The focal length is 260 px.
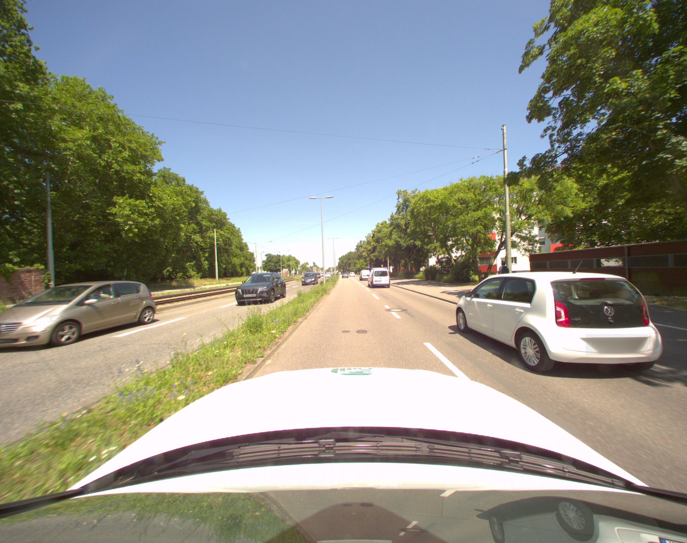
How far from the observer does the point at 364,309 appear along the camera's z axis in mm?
10182

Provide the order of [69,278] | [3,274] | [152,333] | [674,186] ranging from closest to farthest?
[152,333] < [674,186] < [3,274] < [69,278]

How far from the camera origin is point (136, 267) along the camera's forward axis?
31.4 m

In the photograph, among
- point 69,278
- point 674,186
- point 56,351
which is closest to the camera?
point 56,351

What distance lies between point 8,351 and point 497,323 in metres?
10.7

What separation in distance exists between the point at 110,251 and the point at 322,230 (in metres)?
21.2

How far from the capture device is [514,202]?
18.2 meters

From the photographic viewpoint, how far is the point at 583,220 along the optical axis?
79.5ft

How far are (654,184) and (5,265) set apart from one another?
34568 millimetres

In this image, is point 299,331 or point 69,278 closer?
point 299,331

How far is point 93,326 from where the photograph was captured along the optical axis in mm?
7115

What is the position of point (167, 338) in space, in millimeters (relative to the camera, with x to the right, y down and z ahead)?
(-4475, 1680, 6367)

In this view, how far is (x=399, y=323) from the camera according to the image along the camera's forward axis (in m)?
7.33

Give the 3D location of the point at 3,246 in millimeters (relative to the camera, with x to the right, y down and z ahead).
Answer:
(-24444, -1654, 18197)

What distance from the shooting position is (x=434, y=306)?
1065cm

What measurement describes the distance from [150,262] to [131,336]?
28239 millimetres

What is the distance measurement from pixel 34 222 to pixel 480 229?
3677 cm

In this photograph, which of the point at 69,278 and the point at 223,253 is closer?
the point at 69,278

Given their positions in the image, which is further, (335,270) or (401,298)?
(335,270)

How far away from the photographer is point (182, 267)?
48.6 meters

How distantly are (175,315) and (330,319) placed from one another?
23.9 feet

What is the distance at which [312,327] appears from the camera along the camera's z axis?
711 cm

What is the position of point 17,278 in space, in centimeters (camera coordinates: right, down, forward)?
(-2216, 57, 1720)
